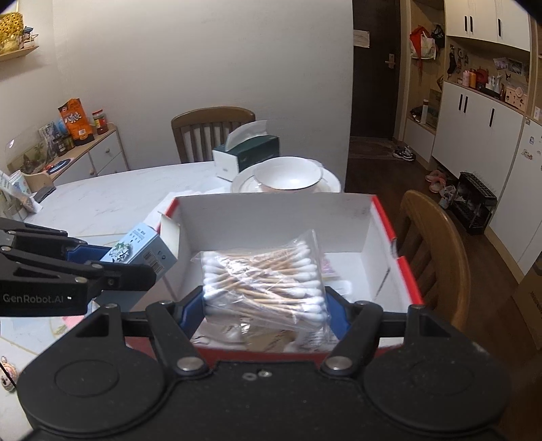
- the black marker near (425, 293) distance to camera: not in view
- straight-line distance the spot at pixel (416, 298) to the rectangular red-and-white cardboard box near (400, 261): 0.046 m
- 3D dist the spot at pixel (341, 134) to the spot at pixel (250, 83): 0.549 m
